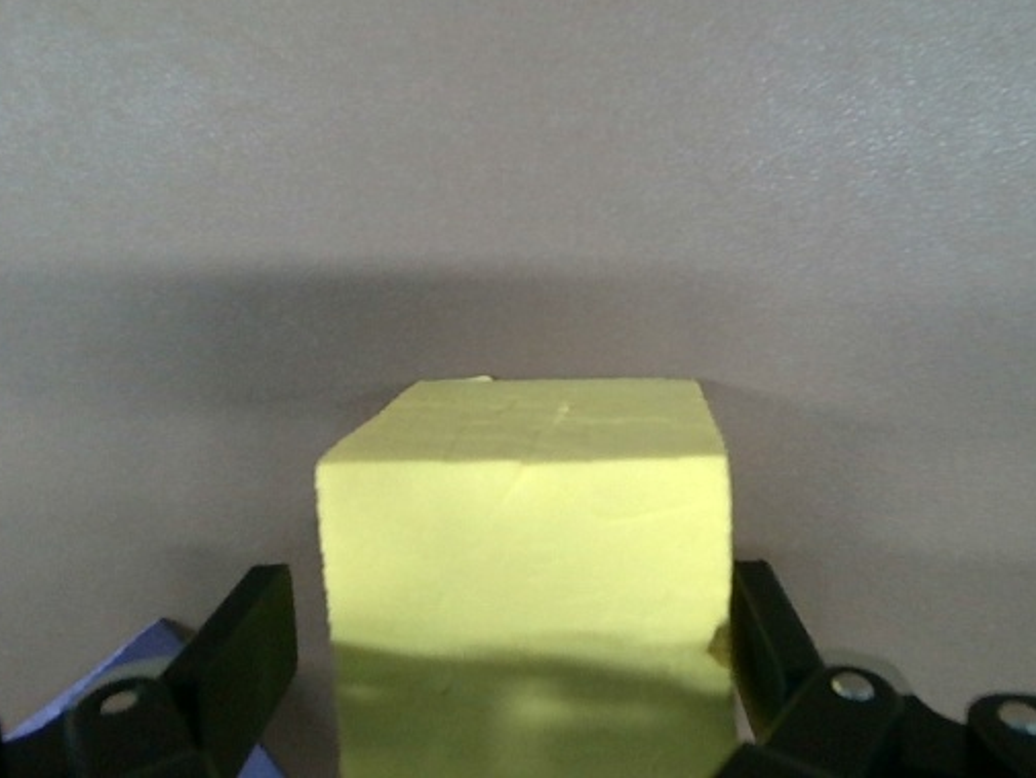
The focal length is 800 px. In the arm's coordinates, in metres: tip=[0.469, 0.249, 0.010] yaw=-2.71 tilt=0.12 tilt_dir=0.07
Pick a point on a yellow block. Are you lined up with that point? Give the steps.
Yellow block: pixel (526, 532)
Where the gripper would land: (512, 577)
Gap right in the picture ~ 0.010 m
Gap up in the picture ~ 0.026 m
Picture right, in the arm's axes = (cos(yaw), sin(yaw)) = (cos(-2.71), sin(-2.71)) = (-0.908, -0.418)
Picture up, in the arm's axes = (-sin(yaw), cos(yaw)) = (0.418, -0.908)
Move = gap right * picture right + gap up * picture up = 0.010 * (-0.908, -0.418) + 0.026 * (0.418, -0.908) = (0.002, -0.028) m
Goal = tip + move = (0.469, 0.249) + (0.002, -0.028) = (0.471, 0.221) m
Distance to move = sqrt(0.002**2 + (-0.028)**2) = 0.028 m
Lined up (within 0.02 m)? 0.028 >= 0.02, so no
